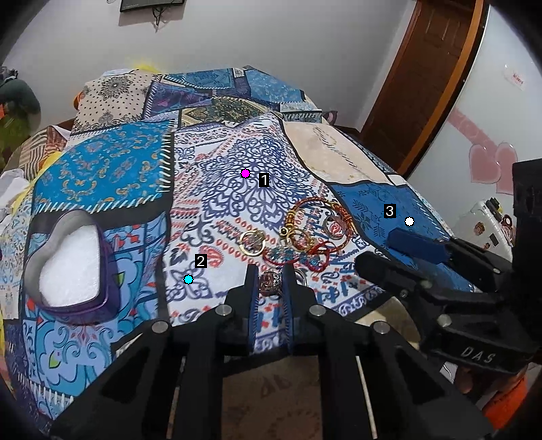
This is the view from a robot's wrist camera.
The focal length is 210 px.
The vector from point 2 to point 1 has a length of 4.1 inches.
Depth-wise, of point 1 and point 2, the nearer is point 2.
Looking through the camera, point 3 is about 8.6 inches away.
